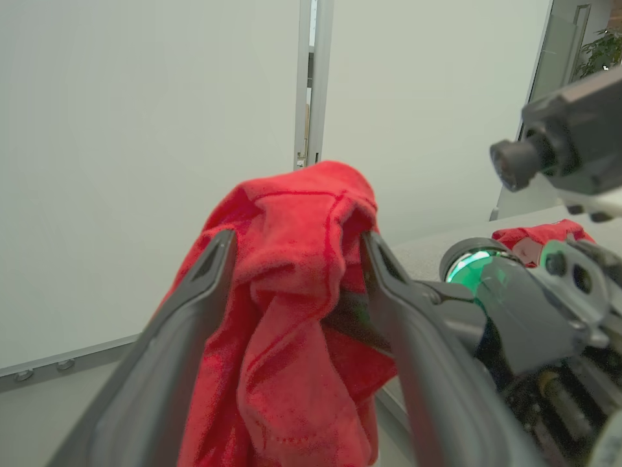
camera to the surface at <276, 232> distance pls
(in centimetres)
about 10.1 cm
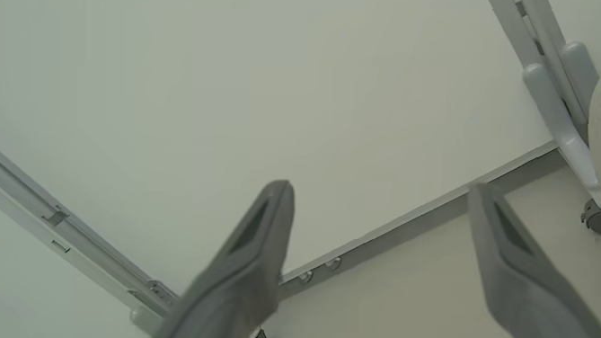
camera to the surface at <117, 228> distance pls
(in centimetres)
about 104.9 cm
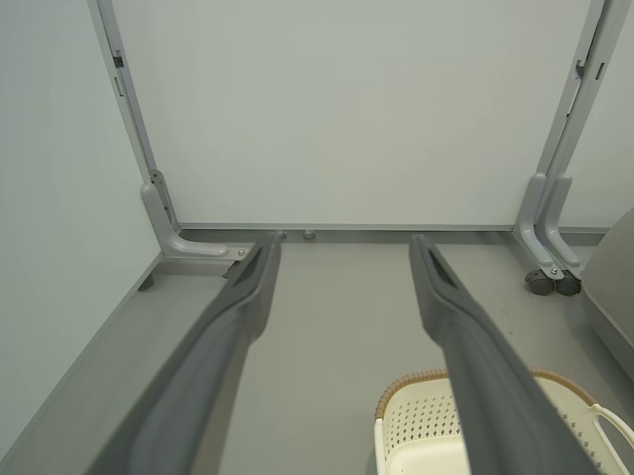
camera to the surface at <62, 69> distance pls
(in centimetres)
about 48.1 cm
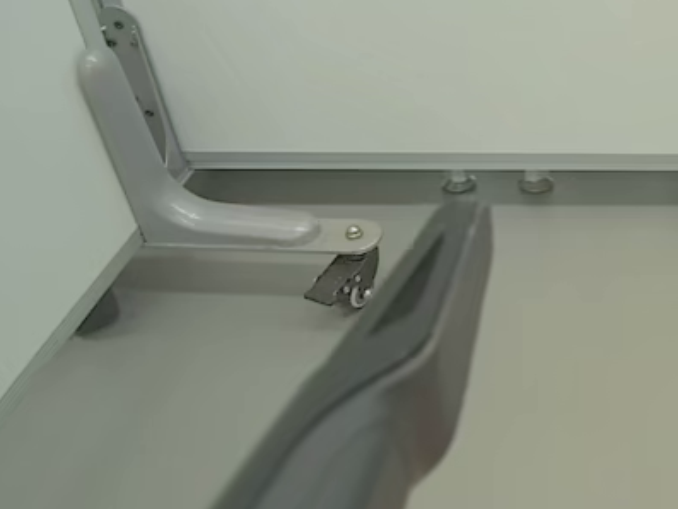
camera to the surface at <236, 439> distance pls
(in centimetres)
about 74.8 cm
